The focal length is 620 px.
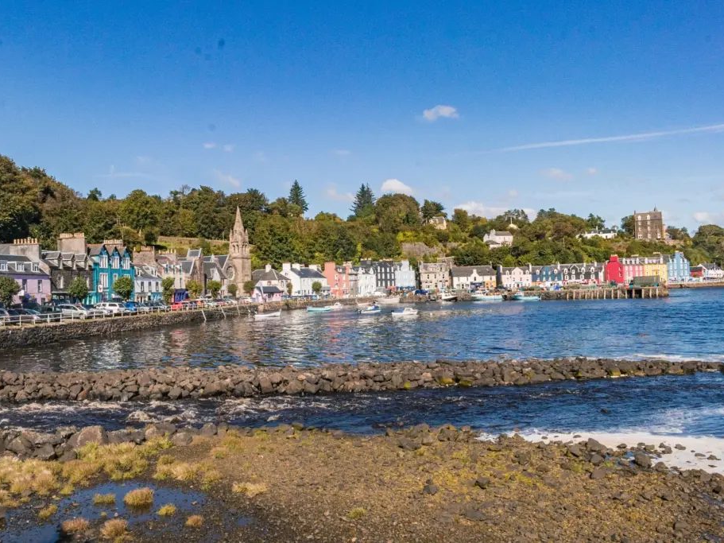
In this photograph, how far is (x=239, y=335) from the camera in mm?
64381

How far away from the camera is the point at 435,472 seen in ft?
53.5

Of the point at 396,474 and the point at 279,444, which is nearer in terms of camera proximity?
the point at 396,474

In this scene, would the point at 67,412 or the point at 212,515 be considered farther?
the point at 67,412

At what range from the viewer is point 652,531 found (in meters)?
13.1

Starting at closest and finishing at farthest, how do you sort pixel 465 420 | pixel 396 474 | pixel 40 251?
pixel 396 474, pixel 465 420, pixel 40 251

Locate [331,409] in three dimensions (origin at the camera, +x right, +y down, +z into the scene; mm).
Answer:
(-1256, 5709, 25889)

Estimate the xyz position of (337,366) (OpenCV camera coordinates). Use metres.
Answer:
(-1.41, 5.46, 35.70)

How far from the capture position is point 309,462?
57.2 ft

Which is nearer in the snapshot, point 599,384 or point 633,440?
point 633,440

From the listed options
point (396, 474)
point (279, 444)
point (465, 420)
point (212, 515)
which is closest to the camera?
point (212, 515)

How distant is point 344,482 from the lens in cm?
1581

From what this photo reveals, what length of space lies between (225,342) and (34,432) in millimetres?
37929

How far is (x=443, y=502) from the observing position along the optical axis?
14403mm

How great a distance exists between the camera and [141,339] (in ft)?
193

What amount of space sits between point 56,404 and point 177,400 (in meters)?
5.22

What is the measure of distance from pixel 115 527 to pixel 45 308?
57476 millimetres

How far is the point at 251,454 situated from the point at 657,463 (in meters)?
11.4

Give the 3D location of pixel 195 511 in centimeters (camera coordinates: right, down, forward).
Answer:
(-378, 546, 1415)

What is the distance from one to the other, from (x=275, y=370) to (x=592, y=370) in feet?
56.1

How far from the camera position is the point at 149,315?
7457 centimetres

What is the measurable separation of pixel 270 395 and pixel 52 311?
143 ft

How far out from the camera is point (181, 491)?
50.6ft
